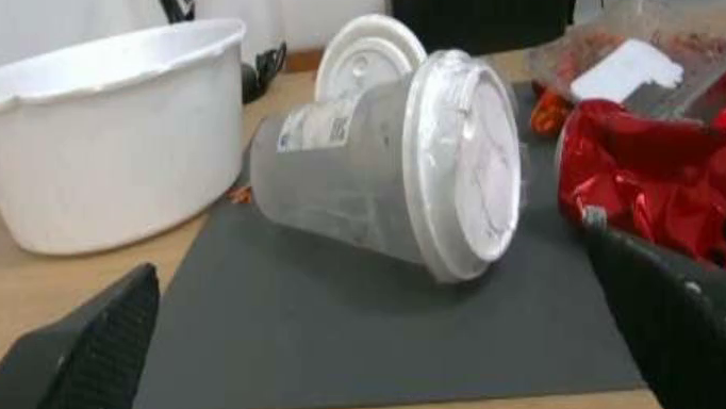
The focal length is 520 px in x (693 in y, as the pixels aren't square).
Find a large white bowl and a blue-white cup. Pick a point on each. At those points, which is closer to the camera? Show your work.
Large white bowl: at (103, 127), depth ≈ 32.0 cm
Blue-white cup: at (337, 164), depth ≈ 26.7 cm
Depths: 26.7 < 32.0
Closer: blue-white cup
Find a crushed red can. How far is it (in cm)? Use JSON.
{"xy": [721, 179], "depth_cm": 21.6}
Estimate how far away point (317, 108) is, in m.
0.296
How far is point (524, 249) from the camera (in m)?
0.281
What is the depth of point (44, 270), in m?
0.353
